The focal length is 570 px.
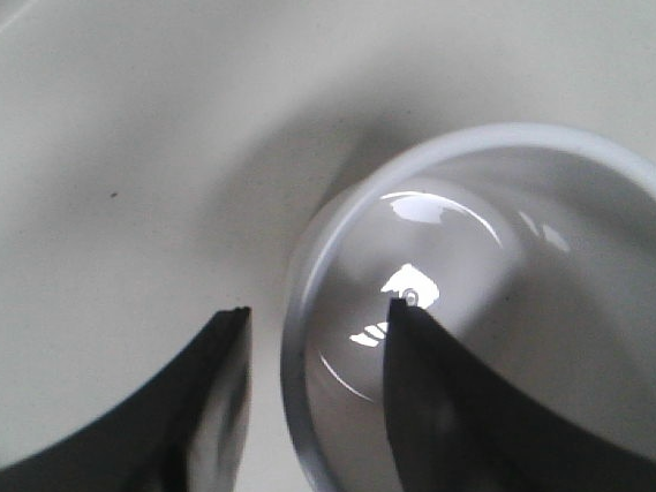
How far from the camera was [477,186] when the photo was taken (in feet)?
0.546

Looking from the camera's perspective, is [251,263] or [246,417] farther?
[251,263]

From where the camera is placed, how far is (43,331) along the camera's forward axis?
0.178m

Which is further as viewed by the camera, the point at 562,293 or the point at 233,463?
the point at 562,293

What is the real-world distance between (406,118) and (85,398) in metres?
0.136

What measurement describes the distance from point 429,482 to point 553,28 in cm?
15.8

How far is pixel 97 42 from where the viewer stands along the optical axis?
0.564 feet

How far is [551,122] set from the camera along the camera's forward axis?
0.193 m

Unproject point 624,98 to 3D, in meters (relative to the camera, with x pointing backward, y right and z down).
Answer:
(-0.196, 0.102, -0.051)

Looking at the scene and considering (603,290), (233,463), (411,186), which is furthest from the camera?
(411,186)

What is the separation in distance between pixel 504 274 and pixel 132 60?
13.4 cm

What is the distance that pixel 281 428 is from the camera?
0.190 meters

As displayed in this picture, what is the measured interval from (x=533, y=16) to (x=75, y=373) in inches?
7.42

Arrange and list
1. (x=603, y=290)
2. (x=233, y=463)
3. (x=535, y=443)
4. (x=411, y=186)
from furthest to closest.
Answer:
(x=411, y=186) > (x=603, y=290) > (x=233, y=463) > (x=535, y=443)

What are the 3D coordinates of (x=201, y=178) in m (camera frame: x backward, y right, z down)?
(-0.179, -0.040, -0.022)

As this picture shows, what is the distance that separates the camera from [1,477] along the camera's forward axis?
0.187 feet

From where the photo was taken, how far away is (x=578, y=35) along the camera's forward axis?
7.57 inches

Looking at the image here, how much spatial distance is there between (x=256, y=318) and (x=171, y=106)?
0.073m

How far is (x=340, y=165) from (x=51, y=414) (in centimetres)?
12.0

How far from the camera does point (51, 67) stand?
171 mm

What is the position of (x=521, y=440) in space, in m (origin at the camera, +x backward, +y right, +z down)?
(-0.068, 0.022, 0.022)

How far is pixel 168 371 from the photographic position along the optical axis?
8.5 centimetres
